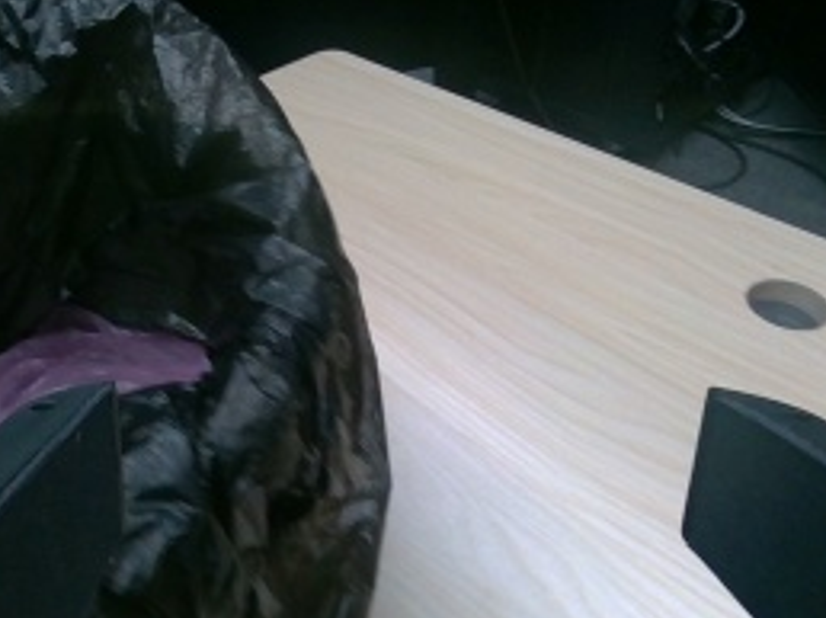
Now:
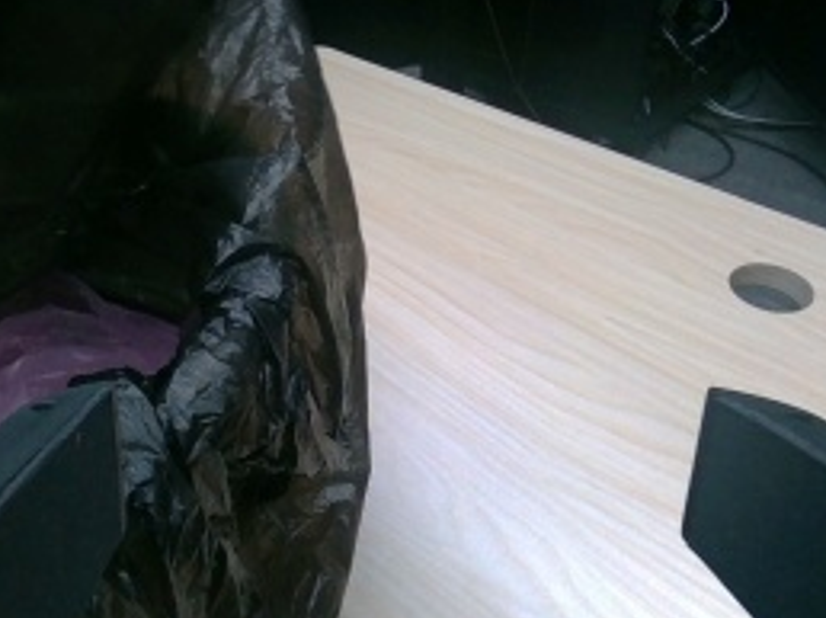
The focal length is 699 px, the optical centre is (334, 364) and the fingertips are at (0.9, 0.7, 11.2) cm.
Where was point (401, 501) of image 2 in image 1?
[418, 514]
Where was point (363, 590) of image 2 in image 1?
[383, 606]
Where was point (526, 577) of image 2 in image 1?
[542, 594]
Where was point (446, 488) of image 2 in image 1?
[462, 501]
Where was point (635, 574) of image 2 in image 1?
[651, 593]
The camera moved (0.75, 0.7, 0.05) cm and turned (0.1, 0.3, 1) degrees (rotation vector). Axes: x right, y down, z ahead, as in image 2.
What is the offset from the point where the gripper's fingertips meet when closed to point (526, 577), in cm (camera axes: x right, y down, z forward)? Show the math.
Match in image 1: (542, 594)
Lens distortion: small
With the camera's turn undone = (542, 594) rotated by (-0.1, -0.3, -1) degrees = (542, 591)
Parallax in x = 542 - 526 = 16 px
Pixels from centre = 542 - 334 = 208 px
Depth = (focal length * move right - pixels from centre * move ahead) / parallax = (699 * 0.75 - 208 * 0.05) / 16 = (524.25 - 10.4) / 16 = 513.85 / 16 = 32.1 cm
Right of the camera = (x - centre x) * depth / focal length = (526 - 334) * 32.1 / 699 = 8.8 cm
Down from the camera = (y - centre y) * depth / focal length = (577 - 364) * 32.1 / 699 = 9.8 cm
Offset = (right, down, depth) - fingertips = (8.8, 9.8, 32.1) - (0.9, 0.7, 11.2) = (7.9, 9.1, 20.9) cm
Between the fingers? no
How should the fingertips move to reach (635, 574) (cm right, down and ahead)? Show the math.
Match in image 1: (651, 593)
Lens distortion: small
With the camera's turn undone = (651, 593) rotated by (-0.1, -0.3, -1) degrees = (651, 588)
Parallax in x = 651 - 635 = 16 px
Pixels from centre = 651 - 334 = 317 px
Depth = (focal length * move right - pixels from centre * move ahead) / parallax = (699 * 0.75 - 317 * 0.05) / 16 = (524.25 - 15.85) / 16 = 508.4 / 16 = 31.8 cm
Right of the camera = (x - centre x) * depth / focal length = (635 - 334) * 31.8 / 699 = 13.7 cm
Down from the camera = (y - centre y) * depth / focal length = (574 - 364) * 31.8 / 699 = 9.6 cm
Offset = (right, down, depth) - fingertips = (13.7, 9.6, 31.8) - (0.9, 0.7, 11.2) = (12.8, 8.9, 20.6) cm
Between the fingers? no
